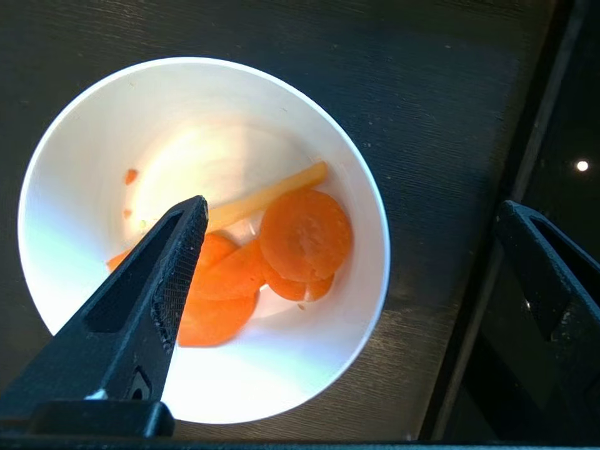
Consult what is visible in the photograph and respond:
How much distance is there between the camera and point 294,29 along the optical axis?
15.6 cm

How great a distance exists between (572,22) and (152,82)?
0.488ft

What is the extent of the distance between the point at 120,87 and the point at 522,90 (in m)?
0.143

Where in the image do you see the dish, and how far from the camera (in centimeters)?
(108, 156), 15.2 centimeters

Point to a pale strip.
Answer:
(272, 194)

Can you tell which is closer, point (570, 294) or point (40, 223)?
point (570, 294)

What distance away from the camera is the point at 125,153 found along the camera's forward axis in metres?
0.156

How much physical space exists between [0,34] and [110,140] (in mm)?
80

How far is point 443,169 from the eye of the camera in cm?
15.8

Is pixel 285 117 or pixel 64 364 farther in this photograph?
pixel 285 117

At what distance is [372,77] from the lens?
0.510 feet

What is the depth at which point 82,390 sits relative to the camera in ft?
0.210

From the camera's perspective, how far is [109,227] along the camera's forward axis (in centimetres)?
16.8

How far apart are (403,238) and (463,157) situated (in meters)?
0.040

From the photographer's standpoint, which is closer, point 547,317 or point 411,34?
point 547,317

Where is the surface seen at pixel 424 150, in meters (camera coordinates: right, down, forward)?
(0.050, -0.030, 0.158)

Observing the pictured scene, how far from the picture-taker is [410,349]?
0.576 feet

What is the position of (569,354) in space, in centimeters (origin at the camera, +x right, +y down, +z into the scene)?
(5.7, 2.7, 8.1)

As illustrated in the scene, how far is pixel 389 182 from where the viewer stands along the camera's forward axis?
0.533 ft
